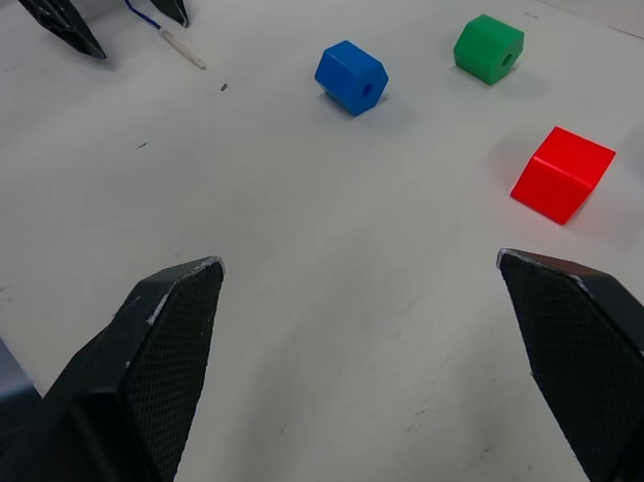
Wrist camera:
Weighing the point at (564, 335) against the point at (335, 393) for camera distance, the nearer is the point at (564, 335).
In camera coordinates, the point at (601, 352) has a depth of 0.065 meters.
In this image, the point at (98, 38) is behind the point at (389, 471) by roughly 0.141 meters.
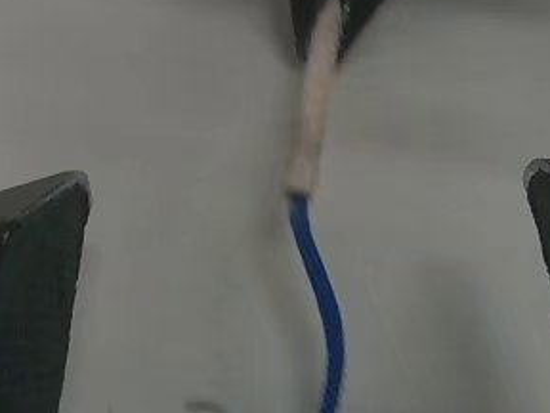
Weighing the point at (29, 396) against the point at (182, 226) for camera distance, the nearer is the point at (29, 396).
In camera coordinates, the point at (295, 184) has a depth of 0.132 meters.
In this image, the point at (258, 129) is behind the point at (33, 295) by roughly 0.060 meters.
